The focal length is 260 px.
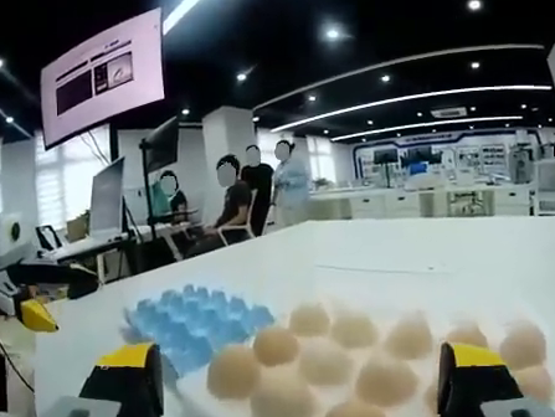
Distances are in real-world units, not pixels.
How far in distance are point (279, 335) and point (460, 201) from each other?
297.0 cm

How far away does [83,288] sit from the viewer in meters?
0.523

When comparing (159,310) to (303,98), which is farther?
(303,98)

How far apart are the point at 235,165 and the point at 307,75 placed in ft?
8.140

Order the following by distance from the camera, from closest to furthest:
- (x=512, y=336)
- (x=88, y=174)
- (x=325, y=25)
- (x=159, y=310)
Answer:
(x=512, y=336) < (x=159, y=310) < (x=325, y=25) < (x=88, y=174)

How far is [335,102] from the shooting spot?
5110mm

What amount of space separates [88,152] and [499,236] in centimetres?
511.7

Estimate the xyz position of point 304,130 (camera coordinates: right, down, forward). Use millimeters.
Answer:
(638, -1888, 6147)

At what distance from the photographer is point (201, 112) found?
15.925ft

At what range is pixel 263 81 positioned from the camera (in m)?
4.124

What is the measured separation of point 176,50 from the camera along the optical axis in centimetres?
287.1

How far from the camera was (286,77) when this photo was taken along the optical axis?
13.315 ft

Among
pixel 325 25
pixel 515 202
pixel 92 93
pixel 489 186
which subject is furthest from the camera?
pixel 325 25

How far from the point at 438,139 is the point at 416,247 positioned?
576.0 cm

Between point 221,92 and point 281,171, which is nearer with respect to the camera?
point 281,171

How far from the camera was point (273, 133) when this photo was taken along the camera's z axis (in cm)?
624.0

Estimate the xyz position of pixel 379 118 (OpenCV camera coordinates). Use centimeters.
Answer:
(228.6, -210.1, 544.3)

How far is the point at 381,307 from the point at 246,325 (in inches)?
7.42

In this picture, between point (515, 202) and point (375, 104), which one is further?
point (375, 104)

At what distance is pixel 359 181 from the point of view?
585.6 cm

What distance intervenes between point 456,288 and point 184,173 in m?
5.371

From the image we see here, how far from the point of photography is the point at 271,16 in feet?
8.254

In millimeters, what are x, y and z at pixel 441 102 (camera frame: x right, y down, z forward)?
(3561, -2446, 4655)
